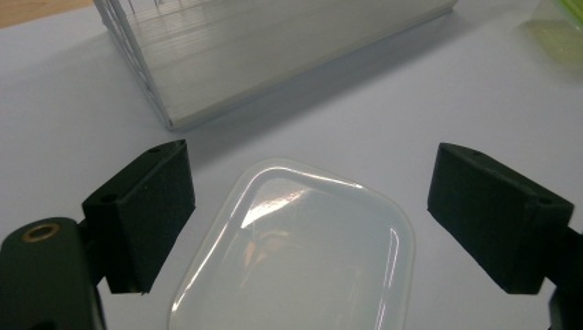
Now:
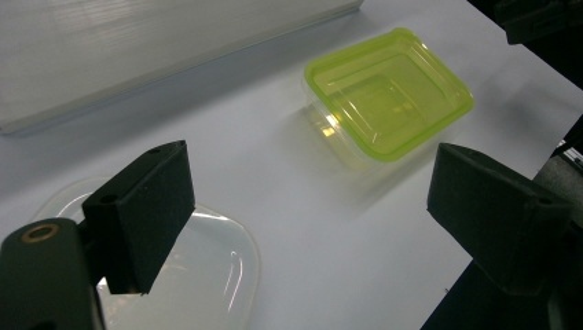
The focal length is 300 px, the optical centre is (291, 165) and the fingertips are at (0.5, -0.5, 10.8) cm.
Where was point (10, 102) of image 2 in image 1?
[177, 104]
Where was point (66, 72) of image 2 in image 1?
[211, 79]
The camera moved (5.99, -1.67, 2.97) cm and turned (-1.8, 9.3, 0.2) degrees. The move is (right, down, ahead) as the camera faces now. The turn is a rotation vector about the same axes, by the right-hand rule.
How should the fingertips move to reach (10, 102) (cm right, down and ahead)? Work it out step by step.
Match in image 1: (177, 104)
Lens distortion: small
With the camera's turn undone = (177, 104) rotated by (1.8, -9.3, -0.2) degrees = (116, 89)
Parallax in x = 116 - 10 = 106 px
Pixels from centre = 116 - 291 = -175 px
Depth = (focal length * move right - pixels from centre * move ahead) / parallax = (300 * 5.99 - (-175) * 2.97) / 106 = (1797 - (-519.75)) / 106 = 2316.75 / 106 = 21.9 cm
Right of the camera ~ -20.8 cm
Down from the camera ~ -4.6 cm
Offset = (right, down, depth) - fingertips = (-20.8, -4.6, 21.9) - (0.5, -0.5, 10.8) = (-21.3, -4.1, 11.1) cm
Would closing now pinch that exact spot? no
